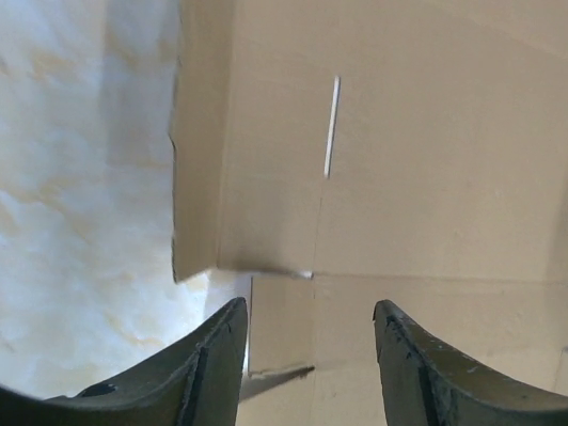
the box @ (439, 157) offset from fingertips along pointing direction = 0.163 m
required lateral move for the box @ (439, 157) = right
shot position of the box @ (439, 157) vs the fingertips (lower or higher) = higher
